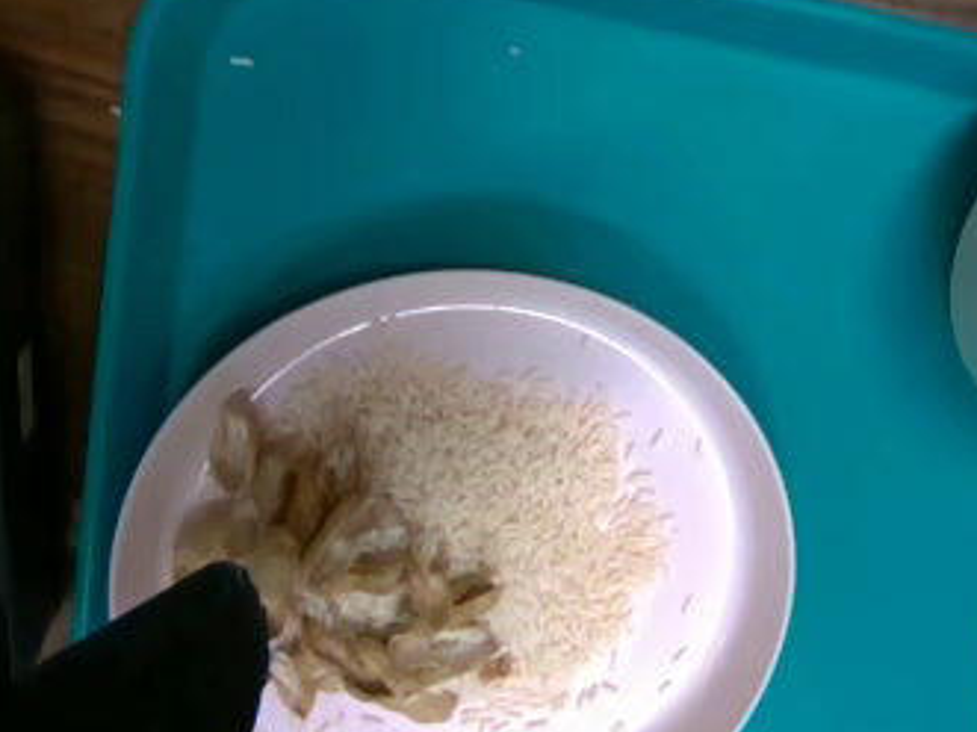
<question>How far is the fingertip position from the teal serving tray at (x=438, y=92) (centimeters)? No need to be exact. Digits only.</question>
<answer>19</answer>
